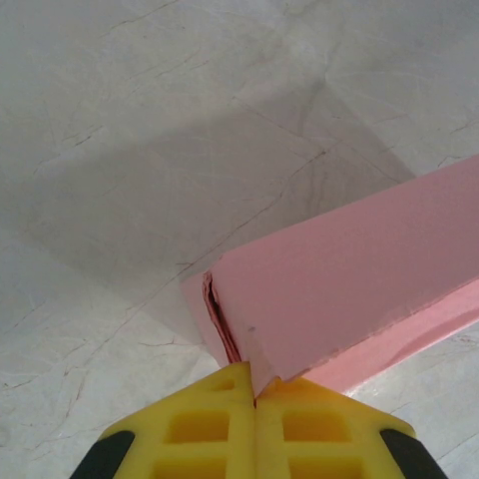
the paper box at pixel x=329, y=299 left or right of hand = Right.
